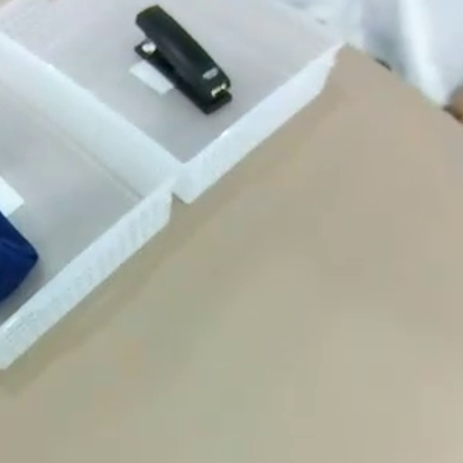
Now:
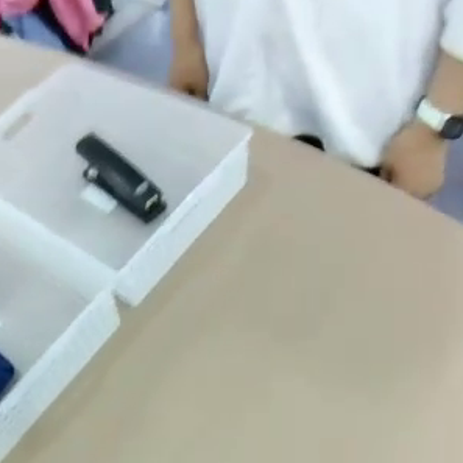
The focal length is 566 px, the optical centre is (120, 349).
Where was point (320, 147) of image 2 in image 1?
[388, 73]
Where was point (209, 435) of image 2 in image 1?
[258, 364]
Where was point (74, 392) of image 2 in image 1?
[106, 291]
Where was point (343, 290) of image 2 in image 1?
[415, 231]
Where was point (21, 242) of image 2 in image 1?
[59, 112]
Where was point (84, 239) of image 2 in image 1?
[132, 120]
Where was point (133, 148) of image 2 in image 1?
[195, 31]
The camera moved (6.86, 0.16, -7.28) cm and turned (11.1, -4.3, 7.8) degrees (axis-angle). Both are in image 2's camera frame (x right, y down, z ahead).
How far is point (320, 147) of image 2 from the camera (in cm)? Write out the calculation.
Match in image 1: (388, 73)
Lens distortion: too large to triangulate
Estimated depth ≈ 70.2 cm
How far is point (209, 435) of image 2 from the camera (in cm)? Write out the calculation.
Match in image 1: (258, 364)
Lens distortion: small
With the camera's turn undone = (258, 364) rotated by (-11.1, 4.3, -7.8) degrees = (316, 454)
Parallax in x = 316 - 209 = 107 px
Pixels from centre = 316 - 120 = 196 px
Depth = (focal length * move right - pixels from centre * move ahead) / parallax = (566 * 6.86 - 196 * (-7.28)) / 107 = (3882.76 - (-1426.88)) / 107 = 5309.64 / 107 = 49.6 cm
